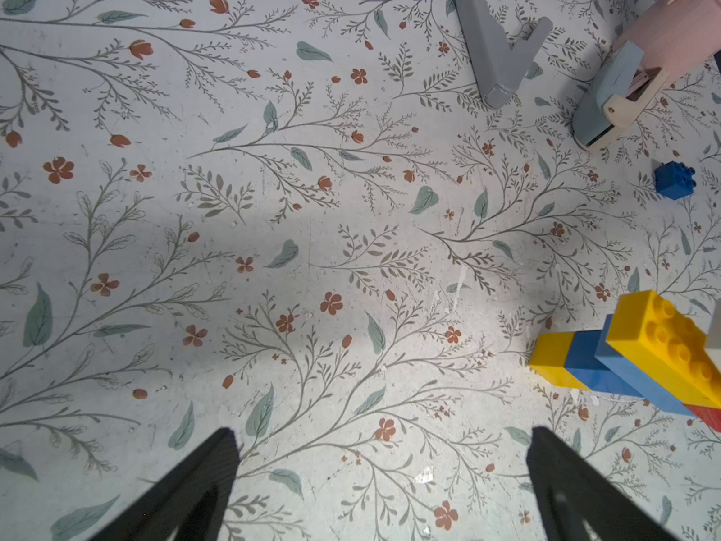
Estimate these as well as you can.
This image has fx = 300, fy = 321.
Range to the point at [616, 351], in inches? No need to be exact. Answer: about 7 inches
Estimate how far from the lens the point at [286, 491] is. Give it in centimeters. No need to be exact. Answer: about 20 centimeters
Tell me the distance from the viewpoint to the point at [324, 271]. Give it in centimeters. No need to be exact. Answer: about 24 centimeters
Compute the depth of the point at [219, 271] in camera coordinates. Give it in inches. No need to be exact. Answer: about 9 inches
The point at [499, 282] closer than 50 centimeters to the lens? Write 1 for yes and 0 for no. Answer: 1
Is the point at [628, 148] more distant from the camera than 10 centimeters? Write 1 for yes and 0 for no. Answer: 1
